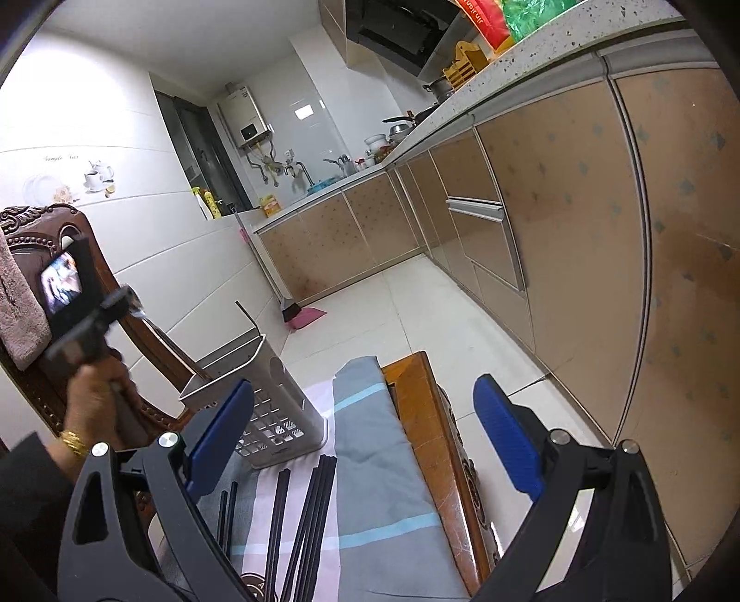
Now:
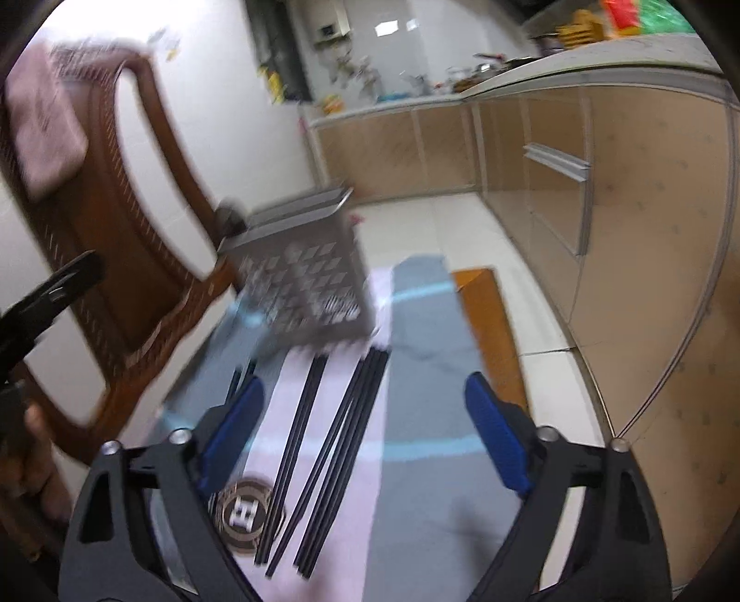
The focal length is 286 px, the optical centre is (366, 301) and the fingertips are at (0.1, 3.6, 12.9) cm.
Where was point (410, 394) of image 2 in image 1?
[355, 491]
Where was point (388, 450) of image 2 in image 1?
[343, 540]
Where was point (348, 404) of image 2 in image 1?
[309, 507]
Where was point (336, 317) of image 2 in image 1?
[286, 438]
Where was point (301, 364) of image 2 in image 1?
[271, 480]
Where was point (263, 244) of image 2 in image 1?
[209, 390]
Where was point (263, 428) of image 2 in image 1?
[251, 536]
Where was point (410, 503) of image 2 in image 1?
[365, 579]
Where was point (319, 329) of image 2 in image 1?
[278, 448]
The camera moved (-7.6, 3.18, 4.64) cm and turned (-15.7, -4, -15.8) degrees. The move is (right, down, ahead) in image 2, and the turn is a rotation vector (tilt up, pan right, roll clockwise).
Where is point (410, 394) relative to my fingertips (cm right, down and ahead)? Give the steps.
Same point in image 1: (355, 491)
Lens distortion: too large to triangulate
Depth ≈ 24.8 cm
Right of the camera ≈ 3.9 cm
Down from the camera ≈ 8.4 cm
Offset = (right, down, depth) − fingertips = (3.9, 8.4, 24.8) − (0.1, 3.6, 12.9) = (3.8, 4.8, 11.9) cm
Between the fingers? no
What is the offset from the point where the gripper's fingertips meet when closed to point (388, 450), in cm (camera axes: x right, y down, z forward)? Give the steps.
Same point in image 1: (343, 540)
Lens distortion: too large to triangulate
Depth ≈ 20.8 cm
Right of the camera ≈ 1.8 cm
Down from the camera ≈ 12.0 cm
Offset = (right, down, depth) − fingertips = (1.8, 12.0, 20.8) − (0.1, 3.6, 12.9) = (1.7, 8.4, 7.9) cm
Between the fingers? no
